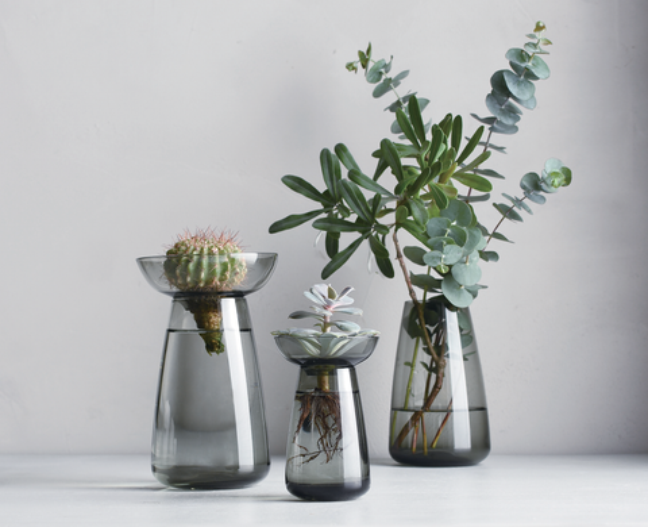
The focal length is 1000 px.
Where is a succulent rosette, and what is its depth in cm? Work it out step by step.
Location: (326, 323)
Edge pixels: (309, 354), (350, 287)
Span in the image = √((350 − 309)² + (354 − 287)²) = 79 px
Real span ≈ 6.1 cm
Distance = focal length × real span / span in the image = 1000 × 6.1 / 79 = 77.2 cm
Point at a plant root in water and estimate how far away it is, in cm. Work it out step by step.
Location: (320, 423)
Edge pixels: (319, 388), (327, 462)
Span in the image = √((327 − 319)² + (462 − 388)²) = 74 px
Real span ≈ 5.7 cm
Distance = focal length × real span / span in the image = 1000 × 5.7 / 74 = 77.0 cm
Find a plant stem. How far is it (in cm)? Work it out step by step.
Location: (431, 350)
Edge pixels: (396, 231), (423, 418)
Span in the image = √((423 − 396)² + (418 − 231)²) = 189 px
Real span ≈ 17.8 cm
Distance = focal length × real span / span in the image = 1000 × 17.8 / 189 = 94.2 cm
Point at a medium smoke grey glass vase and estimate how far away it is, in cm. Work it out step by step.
Location: (211, 380)
Edge pixels: (208, 488), (213, 256)
Span in the image = √((213 − 208)² + (488 − 256)²) = 232 px
Real span ≈ 19.2 cm
Distance = focal length × real span / span in the image = 1000 × 19.2 / 232 = 82.8 cm
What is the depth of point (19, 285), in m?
1.048
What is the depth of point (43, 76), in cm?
106.3
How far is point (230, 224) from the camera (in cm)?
105.1
